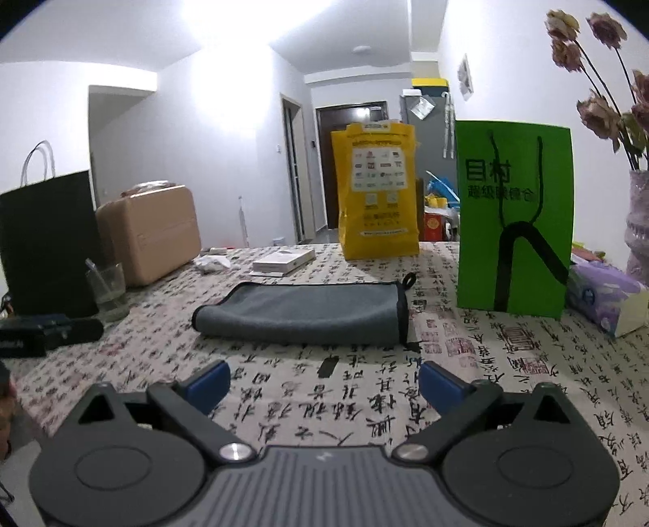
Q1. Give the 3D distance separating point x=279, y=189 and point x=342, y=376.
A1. ~3.346 m.

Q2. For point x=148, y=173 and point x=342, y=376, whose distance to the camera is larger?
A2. Point x=148, y=173.

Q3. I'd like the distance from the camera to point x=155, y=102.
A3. ~2.705 m.

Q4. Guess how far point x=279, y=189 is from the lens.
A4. ~3.341 m.

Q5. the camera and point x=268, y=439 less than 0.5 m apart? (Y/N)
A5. Y.

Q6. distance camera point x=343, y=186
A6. ~0.653 m.

